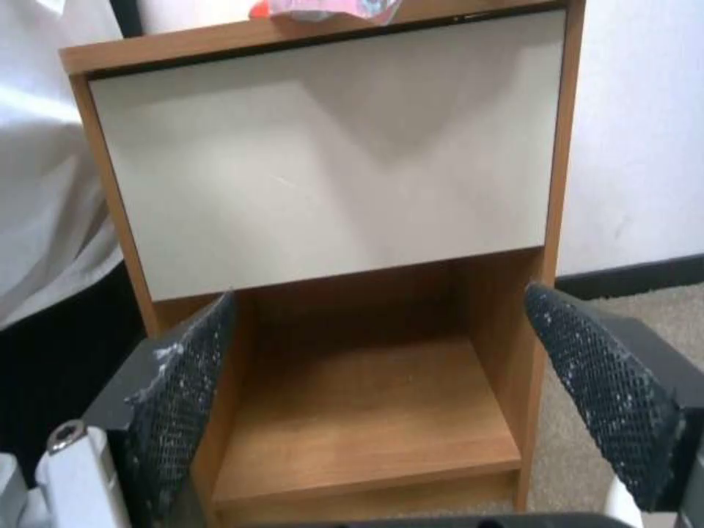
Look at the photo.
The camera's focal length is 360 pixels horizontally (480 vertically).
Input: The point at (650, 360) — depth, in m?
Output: approx. 0.080m
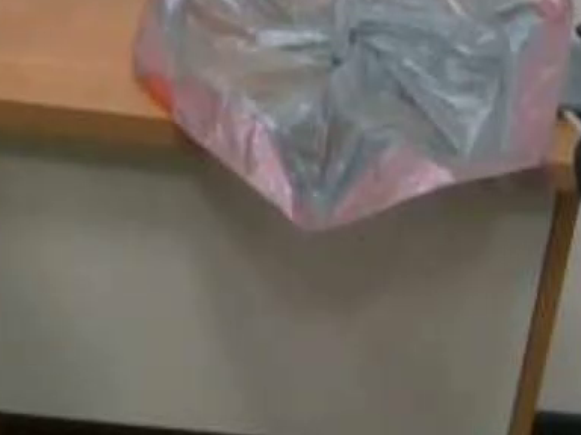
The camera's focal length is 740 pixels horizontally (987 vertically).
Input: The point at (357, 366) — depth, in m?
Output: approx. 0.475m
